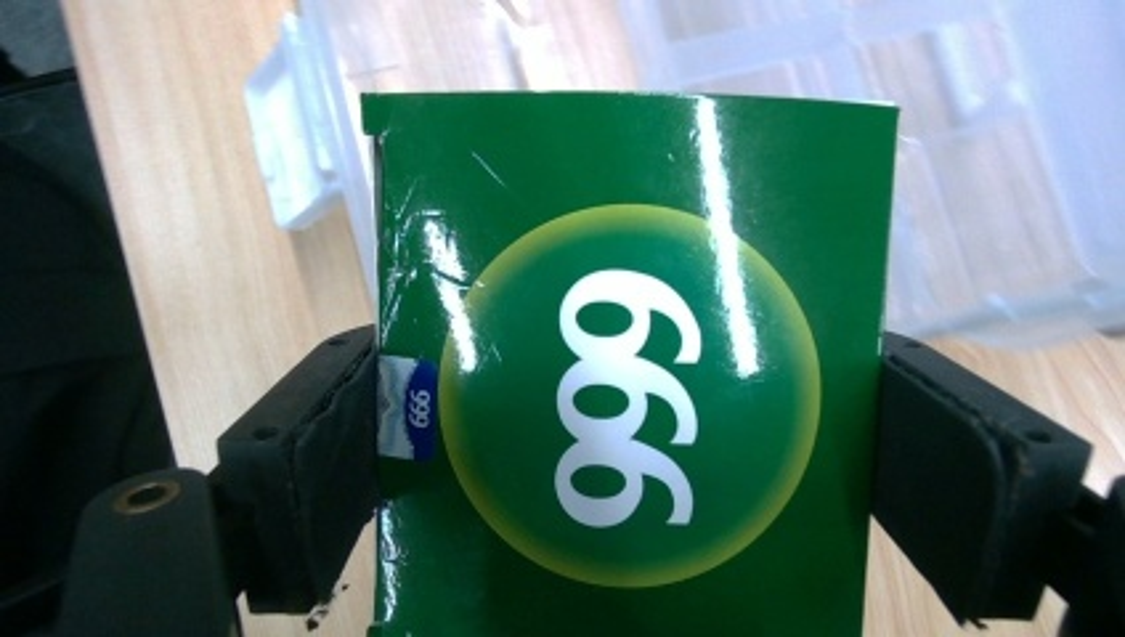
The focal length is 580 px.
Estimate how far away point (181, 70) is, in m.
0.305
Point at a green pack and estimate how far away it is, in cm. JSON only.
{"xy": [635, 237], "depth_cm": 8.0}
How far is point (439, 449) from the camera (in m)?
0.084
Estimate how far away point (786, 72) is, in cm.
32.6
